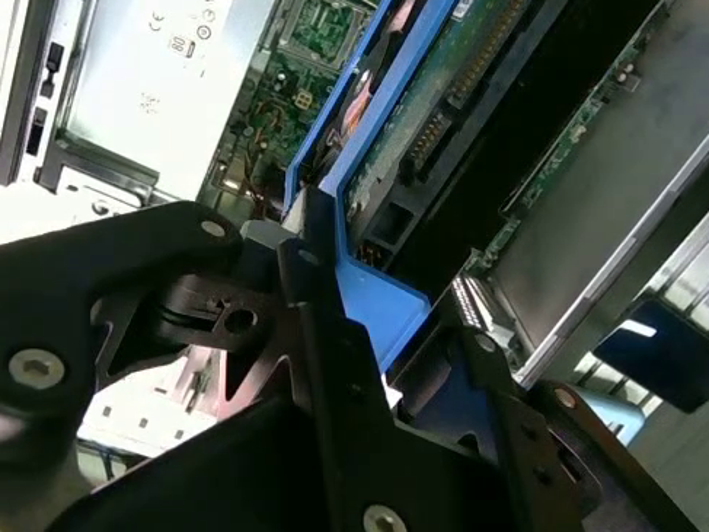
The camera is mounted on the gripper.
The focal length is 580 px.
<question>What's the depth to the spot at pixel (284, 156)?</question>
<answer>45.6 centimeters.</answer>
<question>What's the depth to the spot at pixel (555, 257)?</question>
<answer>42.1 centimeters.</answer>
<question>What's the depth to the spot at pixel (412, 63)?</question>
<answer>14.3 centimeters.</answer>
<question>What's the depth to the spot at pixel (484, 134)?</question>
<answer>13.3 centimeters.</answer>
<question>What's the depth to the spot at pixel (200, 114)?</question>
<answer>29.8 centimeters.</answer>
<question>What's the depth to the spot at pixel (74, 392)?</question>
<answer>6.4 centimeters.</answer>
